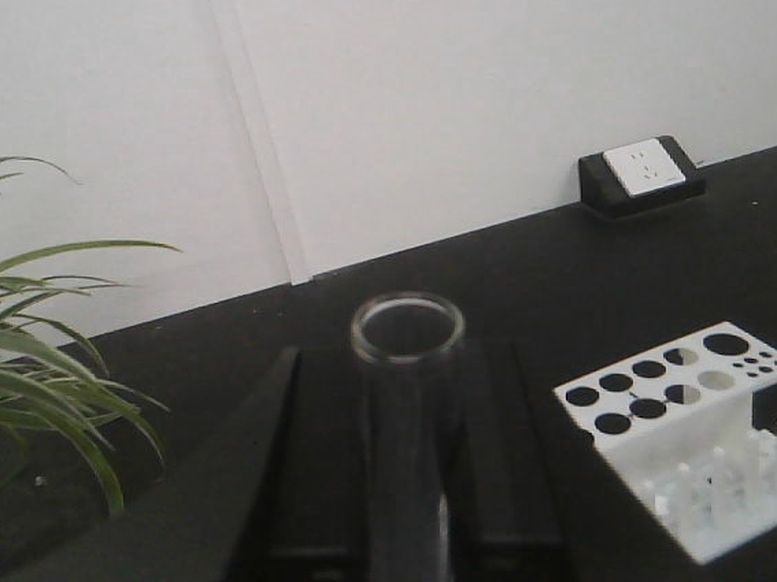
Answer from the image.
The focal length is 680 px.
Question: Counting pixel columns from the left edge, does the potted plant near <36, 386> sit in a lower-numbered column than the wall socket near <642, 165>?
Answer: Yes.

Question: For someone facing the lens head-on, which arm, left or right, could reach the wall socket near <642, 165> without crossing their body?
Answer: Left.

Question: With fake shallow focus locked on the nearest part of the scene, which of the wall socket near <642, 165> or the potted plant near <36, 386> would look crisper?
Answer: The potted plant.

